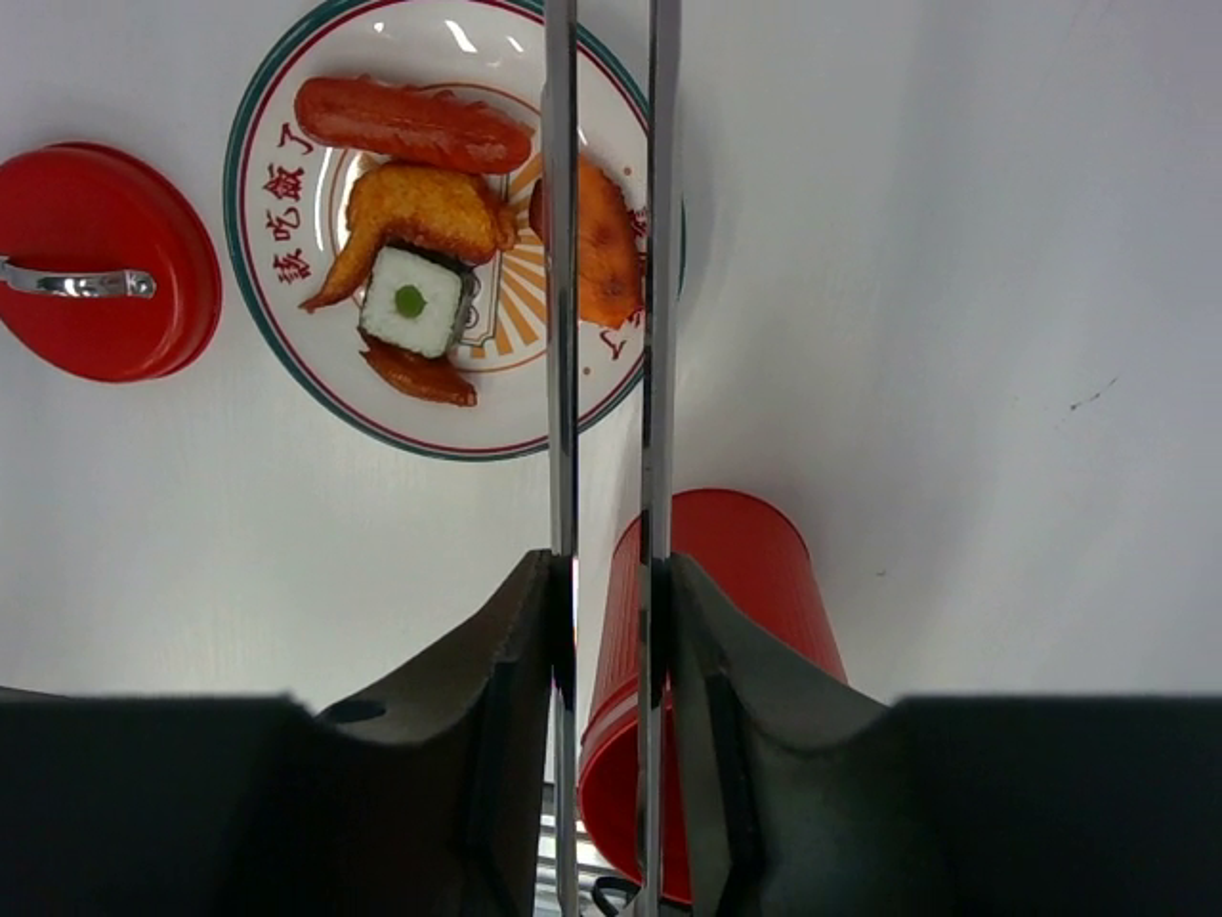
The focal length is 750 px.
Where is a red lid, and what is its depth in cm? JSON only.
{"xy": [86, 209], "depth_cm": 32.3}
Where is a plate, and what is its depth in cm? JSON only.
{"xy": [478, 48], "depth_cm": 29.5}
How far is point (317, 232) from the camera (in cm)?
33.5
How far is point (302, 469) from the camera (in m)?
0.393
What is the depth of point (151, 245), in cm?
32.8
